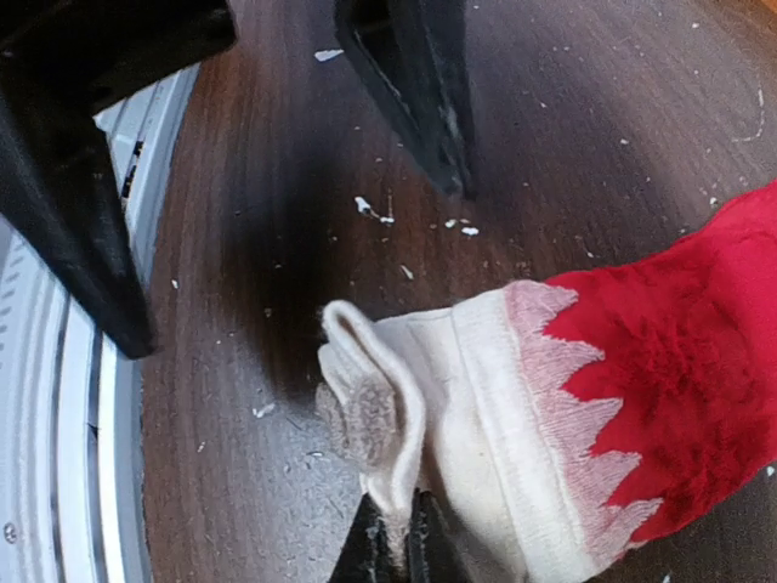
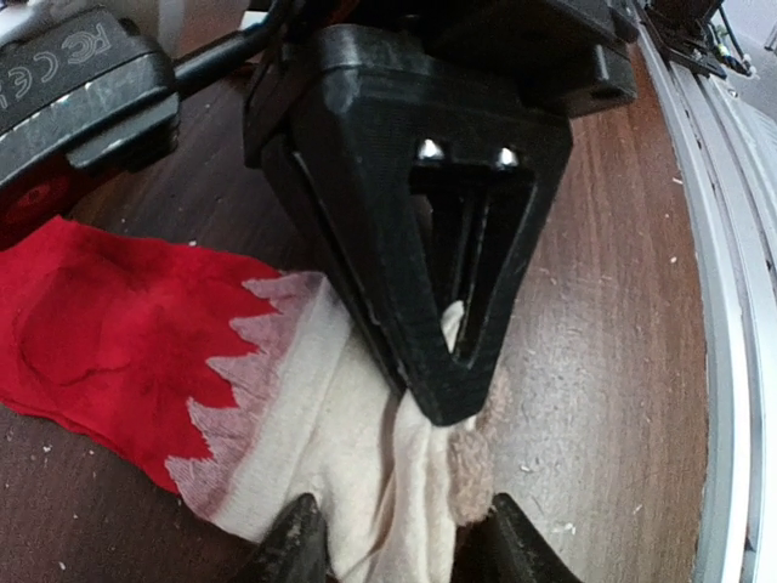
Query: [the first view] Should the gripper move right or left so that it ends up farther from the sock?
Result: left
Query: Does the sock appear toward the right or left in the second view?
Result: left
